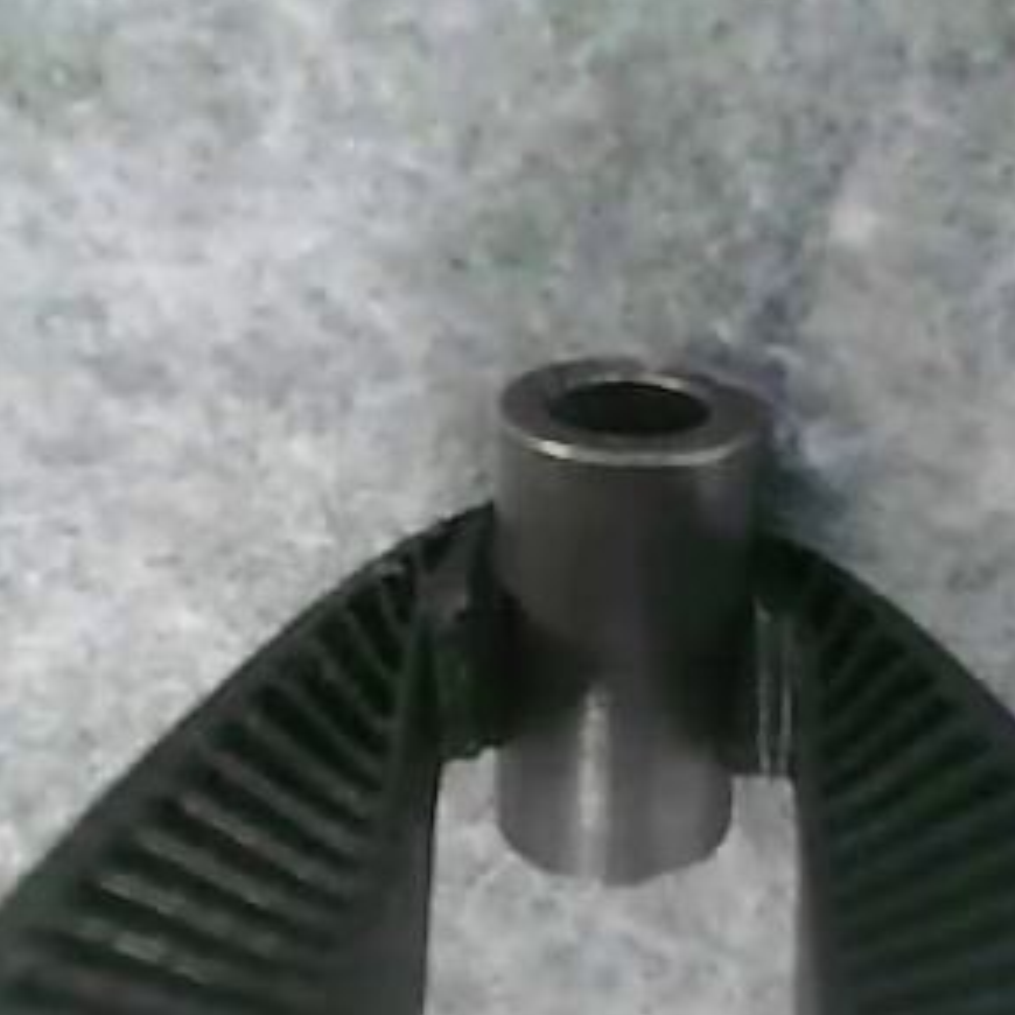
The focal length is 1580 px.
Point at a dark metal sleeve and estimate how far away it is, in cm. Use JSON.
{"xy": [631, 463], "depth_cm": 10.5}
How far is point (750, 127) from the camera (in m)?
0.115
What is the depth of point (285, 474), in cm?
12.6
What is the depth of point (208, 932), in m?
0.085
